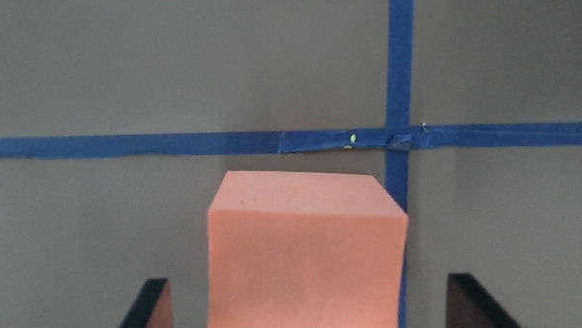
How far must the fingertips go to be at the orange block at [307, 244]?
roughly 3.0 centimeters

